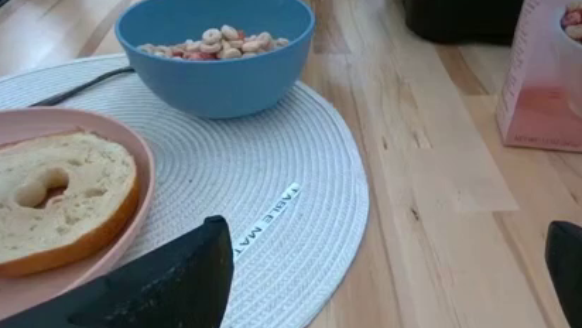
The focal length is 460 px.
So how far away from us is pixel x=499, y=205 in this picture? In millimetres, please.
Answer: roughly 299 mm
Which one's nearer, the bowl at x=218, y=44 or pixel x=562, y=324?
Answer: pixel x=562, y=324
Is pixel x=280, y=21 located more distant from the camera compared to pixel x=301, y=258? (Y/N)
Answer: Y
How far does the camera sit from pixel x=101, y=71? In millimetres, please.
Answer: roughly 467 mm
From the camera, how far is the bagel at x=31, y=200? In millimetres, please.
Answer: roughly 294 mm
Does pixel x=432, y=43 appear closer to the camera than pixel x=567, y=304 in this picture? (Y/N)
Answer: N
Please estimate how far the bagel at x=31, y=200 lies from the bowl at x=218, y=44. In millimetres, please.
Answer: roughly 164 mm
